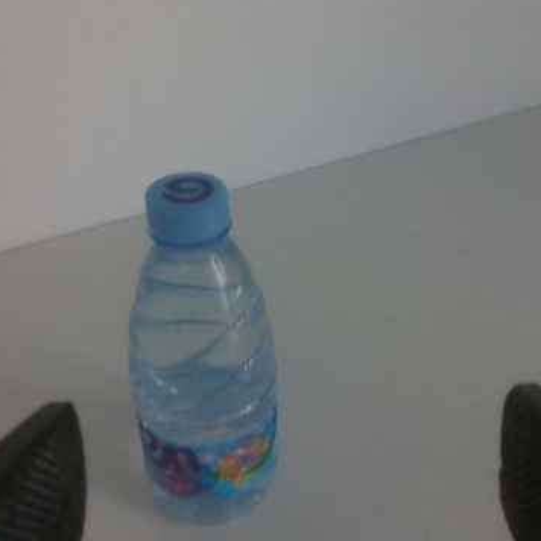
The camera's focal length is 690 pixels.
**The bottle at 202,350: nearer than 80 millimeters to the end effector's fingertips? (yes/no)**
No.

